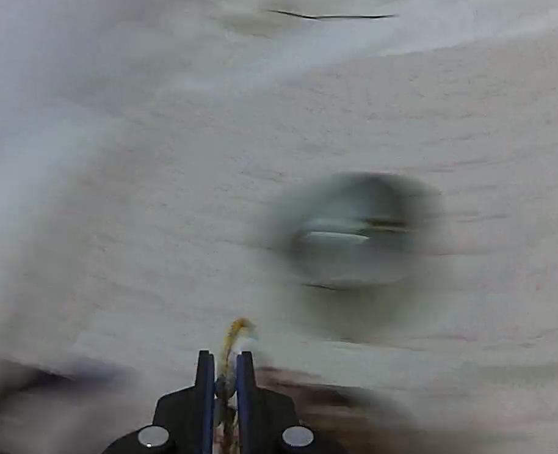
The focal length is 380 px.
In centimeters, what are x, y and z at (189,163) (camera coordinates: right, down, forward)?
(-12.1, -8.9, 50.4)

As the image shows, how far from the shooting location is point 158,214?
1.405 ft

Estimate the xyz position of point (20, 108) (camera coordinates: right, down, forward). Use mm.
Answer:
(-558, -287, 664)

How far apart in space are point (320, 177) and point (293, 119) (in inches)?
5.43

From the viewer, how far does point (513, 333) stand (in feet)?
0.533

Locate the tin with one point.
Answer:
[352, 242]

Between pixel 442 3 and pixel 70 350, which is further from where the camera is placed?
pixel 442 3

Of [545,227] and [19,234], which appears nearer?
[545,227]

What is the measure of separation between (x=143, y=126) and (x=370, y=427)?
1.767ft

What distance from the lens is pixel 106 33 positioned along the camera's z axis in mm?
803

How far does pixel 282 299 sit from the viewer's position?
26.3 centimetres

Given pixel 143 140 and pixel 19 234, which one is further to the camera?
pixel 143 140

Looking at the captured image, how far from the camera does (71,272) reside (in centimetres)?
40.4

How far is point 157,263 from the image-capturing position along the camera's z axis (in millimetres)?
373

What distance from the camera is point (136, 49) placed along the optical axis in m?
0.704

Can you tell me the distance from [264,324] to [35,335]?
0.289m

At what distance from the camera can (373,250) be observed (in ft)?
0.820

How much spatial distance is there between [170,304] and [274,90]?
1.245 feet
